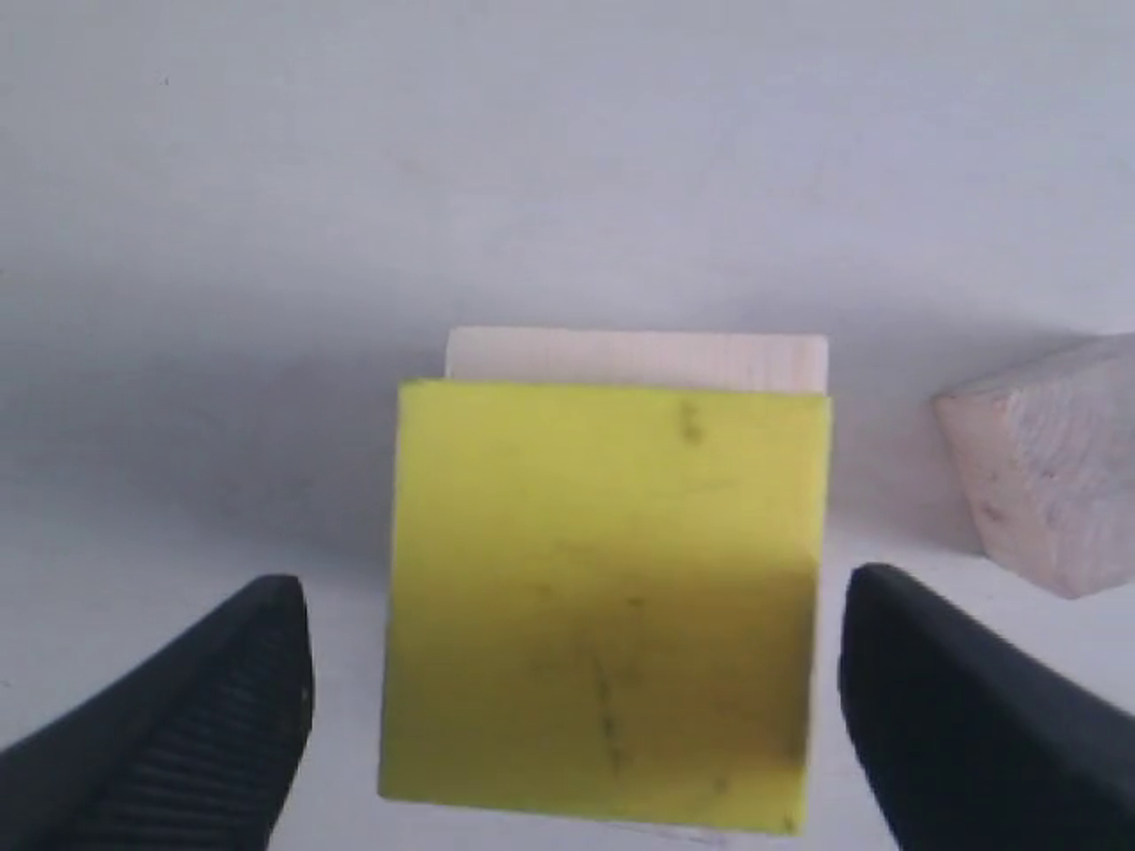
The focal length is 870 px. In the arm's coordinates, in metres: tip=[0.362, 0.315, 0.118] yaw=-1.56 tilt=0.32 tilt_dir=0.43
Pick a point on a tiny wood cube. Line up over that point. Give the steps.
Tiny wood cube: at (1038, 433)
Where the gripper would land: (576, 633)
Gap right in the image: about 0.094 m
Gap up in the image: about 0.022 m
Image right, in the arm's axes = (cos(yaw), sin(yaw)) = (cos(-1.56), sin(-1.56)) = (0.011, -1.000)
Image up, in the arm's axes = (-sin(yaw), cos(yaw)) = (1.000, 0.011)
Move = gap right * image right + gap up * image up = 0.094 * (0.011, -1.000) + 0.022 * (1.000, 0.011) = (0.023, -0.094) m
New position = tip + move = (0.362, 0.315) + (0.023, -0.094) = (0.385, 0.221) m
Length of the move = sqrt(0.023^2 + (-0.094)^2) = 0.097 m
Lined up before the move (within 0.02 m)? 0.097 >= 0.02, so no
